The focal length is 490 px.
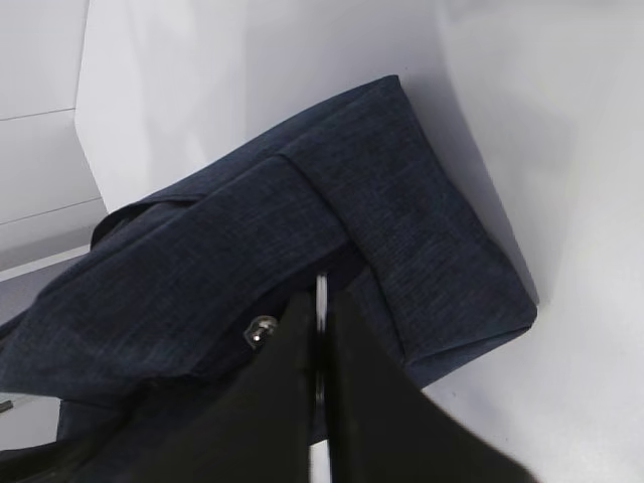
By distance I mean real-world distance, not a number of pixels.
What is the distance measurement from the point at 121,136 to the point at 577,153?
580mm

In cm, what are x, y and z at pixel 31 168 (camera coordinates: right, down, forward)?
(-50.7, -9.5, 86.5)

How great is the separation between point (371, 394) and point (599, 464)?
20.5 cm

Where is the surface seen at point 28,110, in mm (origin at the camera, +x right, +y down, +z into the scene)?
(-439, -168, 740)

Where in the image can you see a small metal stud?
[260, 333]

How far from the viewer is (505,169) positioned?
0.21m

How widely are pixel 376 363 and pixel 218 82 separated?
13.55 inches

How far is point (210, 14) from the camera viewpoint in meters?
0.36

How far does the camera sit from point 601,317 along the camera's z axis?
20.1 cm

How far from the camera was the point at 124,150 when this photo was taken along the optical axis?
0.65 meters

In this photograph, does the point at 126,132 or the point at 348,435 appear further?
the point at 126,132

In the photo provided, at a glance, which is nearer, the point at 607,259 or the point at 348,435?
the point at 348,435

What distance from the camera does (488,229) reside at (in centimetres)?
23.0

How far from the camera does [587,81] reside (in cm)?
17.6

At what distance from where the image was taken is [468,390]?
27.5cm

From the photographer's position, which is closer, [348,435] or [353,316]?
[348,435]

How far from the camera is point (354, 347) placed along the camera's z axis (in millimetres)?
90

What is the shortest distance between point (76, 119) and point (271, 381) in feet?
2.74
